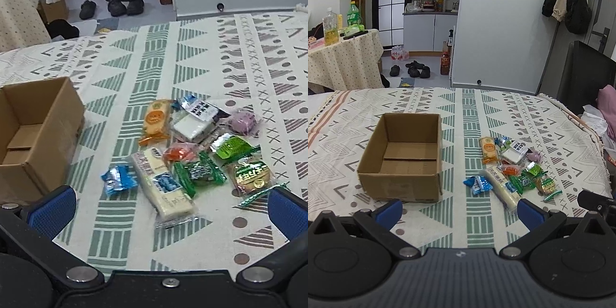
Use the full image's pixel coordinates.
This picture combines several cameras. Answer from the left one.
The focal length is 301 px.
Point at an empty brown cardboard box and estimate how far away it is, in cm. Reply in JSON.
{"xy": [22, 139], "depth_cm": 49.4}
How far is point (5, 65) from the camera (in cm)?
77.2
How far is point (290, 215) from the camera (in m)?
0.102
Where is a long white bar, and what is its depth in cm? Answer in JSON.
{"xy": [164, 185], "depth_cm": 35.8}
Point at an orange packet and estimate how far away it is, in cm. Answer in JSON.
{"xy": [157, 120], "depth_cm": 45.5}
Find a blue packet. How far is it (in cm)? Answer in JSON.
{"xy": [118, 179], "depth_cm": 37.7}
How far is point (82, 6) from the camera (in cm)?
205.3
